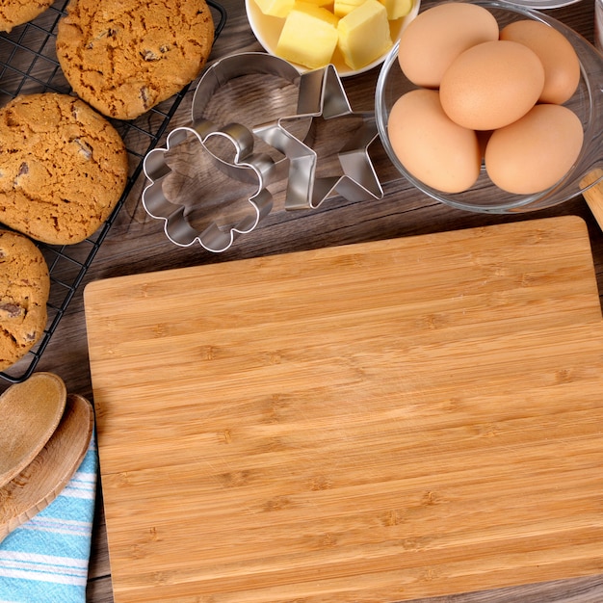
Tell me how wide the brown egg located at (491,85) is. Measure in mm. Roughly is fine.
44 millimetres
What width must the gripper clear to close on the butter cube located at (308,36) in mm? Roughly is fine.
34 millimetres
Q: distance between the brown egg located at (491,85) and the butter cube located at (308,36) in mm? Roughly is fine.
130 millimetres
